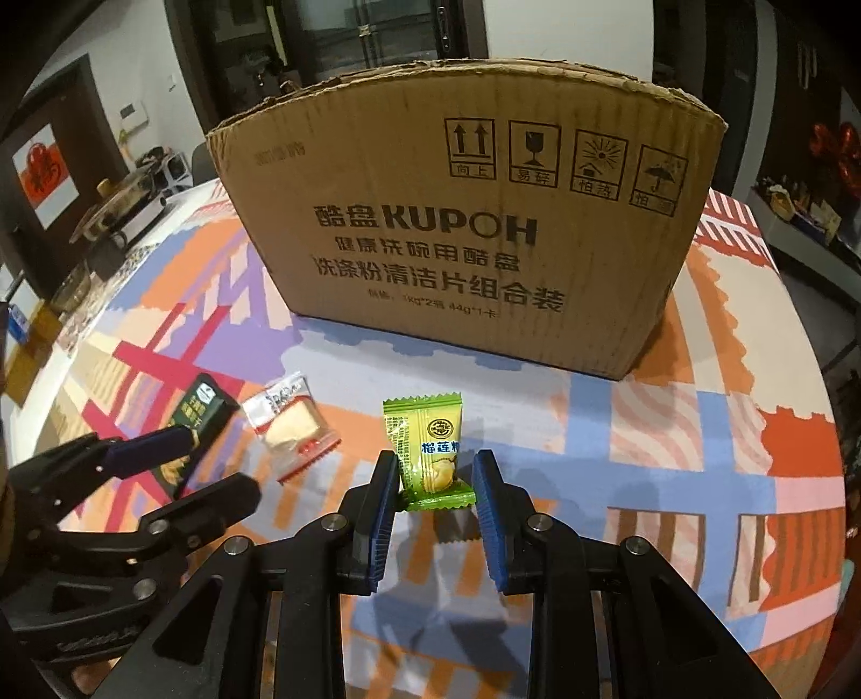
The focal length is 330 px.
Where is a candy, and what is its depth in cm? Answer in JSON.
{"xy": [431, 457], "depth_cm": 11.6}
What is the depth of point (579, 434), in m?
0.159
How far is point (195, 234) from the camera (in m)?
0.399
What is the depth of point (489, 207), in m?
0.112
